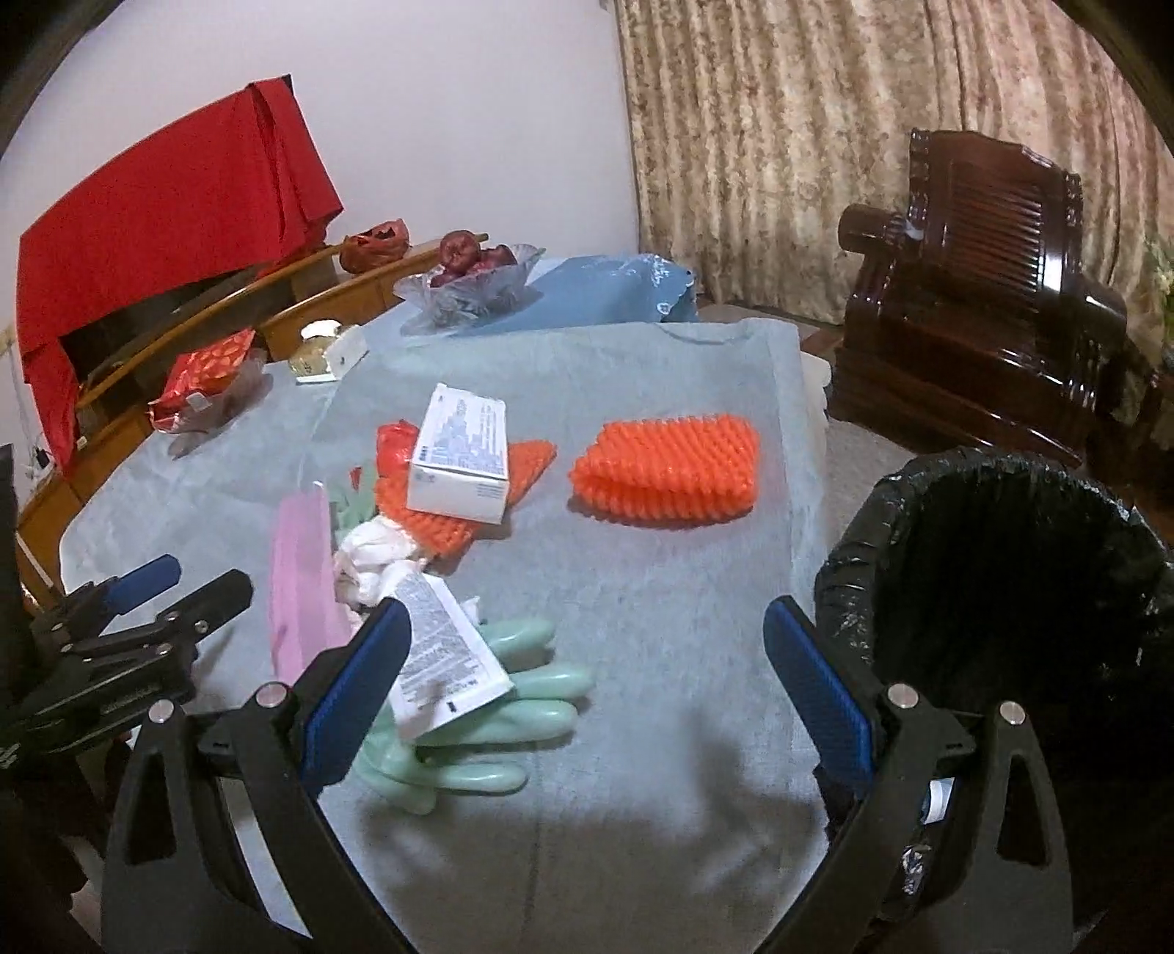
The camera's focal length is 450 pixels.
estimated width of the small box located at column 458, row 472: 2.1 inches
far object the dark wooden armchair vs the small box located at column 458, row 472: the dark wooden armchair
